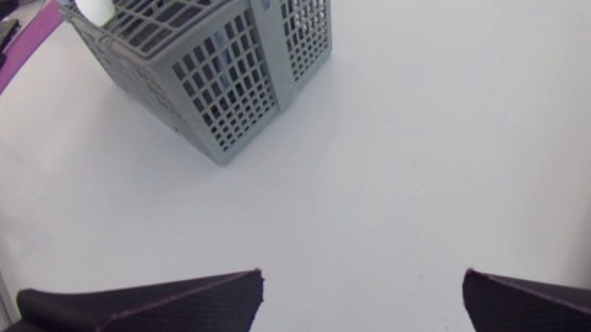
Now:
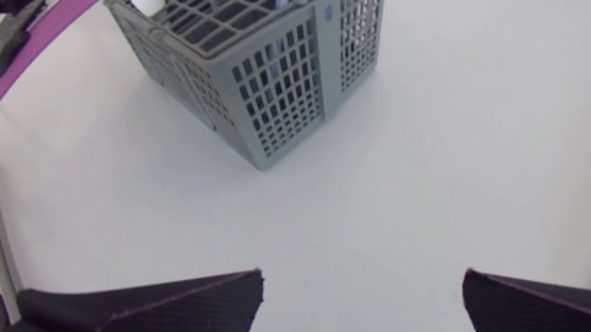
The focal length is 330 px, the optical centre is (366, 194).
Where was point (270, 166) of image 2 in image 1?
[229, 161]
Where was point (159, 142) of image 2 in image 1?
[127, 147]
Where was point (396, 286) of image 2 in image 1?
[360, 271]
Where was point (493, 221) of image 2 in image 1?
[459, 198]
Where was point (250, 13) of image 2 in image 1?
[187, 11]
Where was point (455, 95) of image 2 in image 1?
[415, 74]
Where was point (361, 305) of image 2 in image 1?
[326, 293]
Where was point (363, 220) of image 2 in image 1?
[323, 206]
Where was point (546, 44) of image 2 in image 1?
[511, 16]
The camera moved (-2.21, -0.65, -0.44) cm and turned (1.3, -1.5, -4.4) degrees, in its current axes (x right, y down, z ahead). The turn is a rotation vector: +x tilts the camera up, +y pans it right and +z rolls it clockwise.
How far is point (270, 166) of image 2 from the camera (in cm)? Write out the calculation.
Same point in image 1: (229, 161)
Lens distortion: too large to triangulate
Depth ≈ 23.6 cm
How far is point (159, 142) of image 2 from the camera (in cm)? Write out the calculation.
Same point in image 1: (127, 147)
Lens distortion: too large to triangulate
Depth ≈ 24.7 cm
